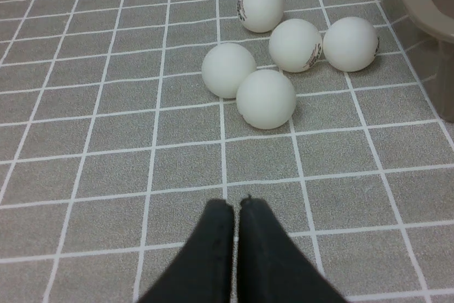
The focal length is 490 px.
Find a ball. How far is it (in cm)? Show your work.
Pixel: (265, 101)
Edges: (266, 69), (266, 129)
Size in the image = 129 - 69 = 60 px
Actual size ≈ 4.0 cm
Distance = focal length * actual size / size in the image = 490 * 4.0 / 60 = 32.7 cm
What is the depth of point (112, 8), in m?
0.469
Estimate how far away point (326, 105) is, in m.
0.348
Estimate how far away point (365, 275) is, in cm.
25.1
